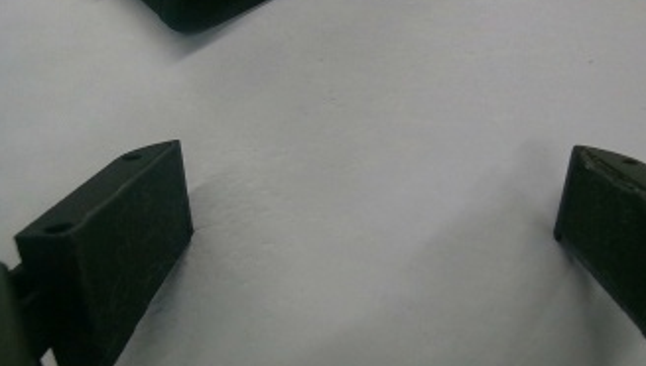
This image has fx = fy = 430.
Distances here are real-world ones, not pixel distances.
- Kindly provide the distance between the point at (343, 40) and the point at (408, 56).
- 2.0 cm.
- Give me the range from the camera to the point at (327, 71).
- 12.1 cm.
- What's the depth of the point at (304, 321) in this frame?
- 9.4 cm.
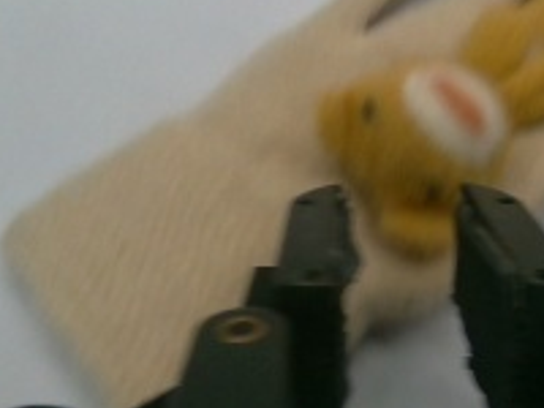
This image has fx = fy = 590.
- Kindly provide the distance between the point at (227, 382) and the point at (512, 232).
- 4.6 cm.
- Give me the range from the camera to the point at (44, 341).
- 14.2 cm.
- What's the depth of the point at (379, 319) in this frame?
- 12.3 cm.
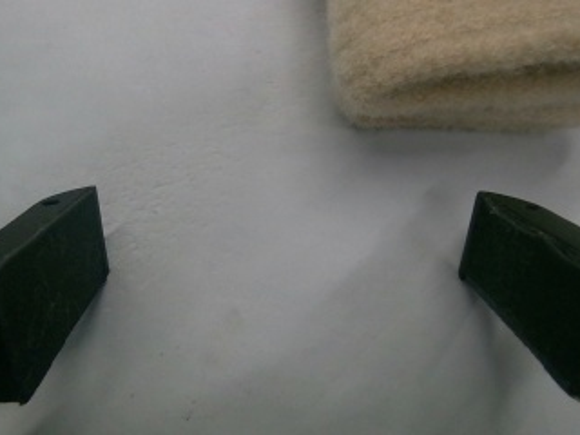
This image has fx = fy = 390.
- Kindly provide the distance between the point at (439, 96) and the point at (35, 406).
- 11.6 cm.
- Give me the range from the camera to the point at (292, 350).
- 9.3 cm.
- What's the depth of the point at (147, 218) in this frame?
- 10.2 cm.
